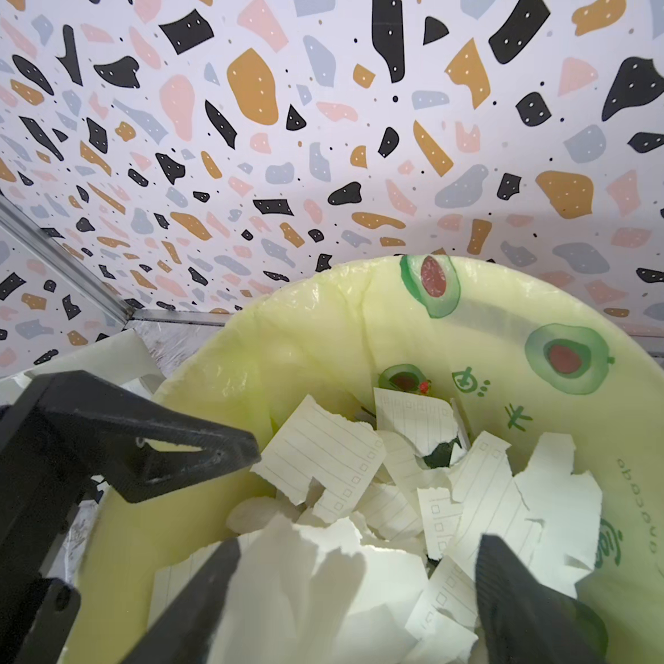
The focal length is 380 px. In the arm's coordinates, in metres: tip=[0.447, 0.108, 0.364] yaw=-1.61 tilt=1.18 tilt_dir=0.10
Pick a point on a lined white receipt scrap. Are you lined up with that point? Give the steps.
Lined white receipt scrap: at (330, 449)
Going straight down, the gripper lands at: (442, 620)
Offset right in the image ~ -0.064 m
Offset up in the image ~ 0.090 m
Image right, in the arm's axes = (cos(yaw), sin(yaw)) = (cos(-1.61), sin(-1.61)) = (-0.039, -0.999)
Image up, in the arm's axes = (-sin(yaw), cos(yaw)) = (0.999, -0.039)
Move = offset right * image right + offset up * image up = -0.064 * (-0.039, -0.999) + 0.090 * (0.999, -0.039) = (0.092, 0.060) m
Goal = tip + move = (0.447, 0.108) + (0.092, 0.060) = (0.539, 0.168) m
Length of the move = sqrt(0.092**2 + 0.060**2) = 0.110 m
Lined up (within 0.02 m)? 0.110 >= 0.02, so no
